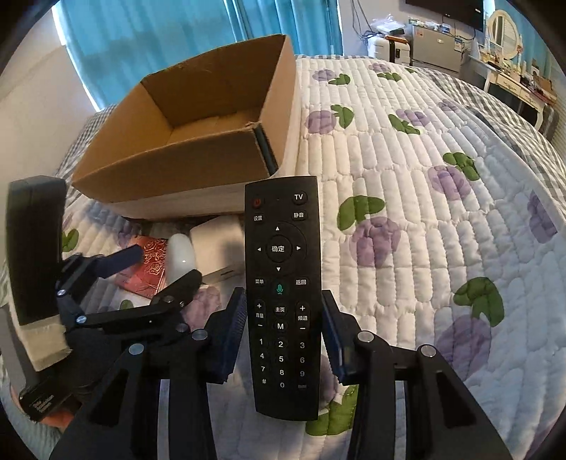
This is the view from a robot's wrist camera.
The black TV remote located at (283, 286) measures 37 millimeters across.
As the crow flies, the white quilt located at (445, 245) to the black TV remote located at (283, 286) is 122 millimeters.
